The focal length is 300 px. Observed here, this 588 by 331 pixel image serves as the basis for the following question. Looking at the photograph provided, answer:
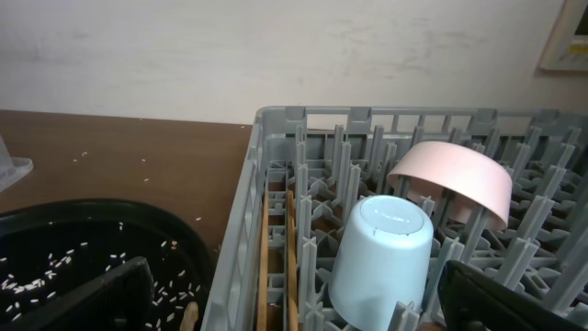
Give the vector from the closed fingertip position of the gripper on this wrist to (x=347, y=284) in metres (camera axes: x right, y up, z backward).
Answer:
(0.043, -0.056, -0.129)

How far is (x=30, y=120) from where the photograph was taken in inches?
26.15

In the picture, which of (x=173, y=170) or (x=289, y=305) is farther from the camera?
(x=173, y=170)

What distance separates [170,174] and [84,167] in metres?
0.150

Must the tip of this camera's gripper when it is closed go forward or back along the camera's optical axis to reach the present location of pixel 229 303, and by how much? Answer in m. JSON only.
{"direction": "forward", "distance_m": 0.085}

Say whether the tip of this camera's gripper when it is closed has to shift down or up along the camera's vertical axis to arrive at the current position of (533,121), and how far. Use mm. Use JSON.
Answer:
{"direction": "up", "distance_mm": 101}

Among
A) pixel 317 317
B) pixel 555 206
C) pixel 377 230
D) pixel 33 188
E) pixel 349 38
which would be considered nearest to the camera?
pixel 377 230

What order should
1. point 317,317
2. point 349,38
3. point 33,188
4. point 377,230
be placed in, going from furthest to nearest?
1. point 349,38
2. point 33,188
3. point 317,317
4. point 377,230

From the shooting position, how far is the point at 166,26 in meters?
0.581

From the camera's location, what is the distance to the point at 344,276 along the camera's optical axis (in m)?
0.226

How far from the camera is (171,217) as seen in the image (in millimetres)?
355

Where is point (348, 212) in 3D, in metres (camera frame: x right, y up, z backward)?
(0.064, -0.054, -0.336)

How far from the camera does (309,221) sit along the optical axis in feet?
0.889

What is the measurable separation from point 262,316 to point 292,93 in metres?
0.456

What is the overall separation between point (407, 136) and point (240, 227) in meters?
0.347

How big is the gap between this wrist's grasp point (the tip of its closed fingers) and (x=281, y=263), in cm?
22.3

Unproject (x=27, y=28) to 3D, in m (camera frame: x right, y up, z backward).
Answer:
(-0.550, 0.282, -0.616)

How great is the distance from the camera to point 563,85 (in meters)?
0.542

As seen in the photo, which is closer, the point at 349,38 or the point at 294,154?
the point at 294,154

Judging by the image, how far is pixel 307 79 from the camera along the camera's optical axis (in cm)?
59.8

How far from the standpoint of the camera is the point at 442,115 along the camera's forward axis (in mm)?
456

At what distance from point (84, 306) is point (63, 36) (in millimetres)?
756

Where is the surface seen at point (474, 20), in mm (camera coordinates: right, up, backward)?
(319, 250, -513)

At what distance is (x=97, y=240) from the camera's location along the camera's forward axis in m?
0.341

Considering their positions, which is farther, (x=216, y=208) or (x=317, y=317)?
(x=216, y=208)

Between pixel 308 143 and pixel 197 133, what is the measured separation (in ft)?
0.842
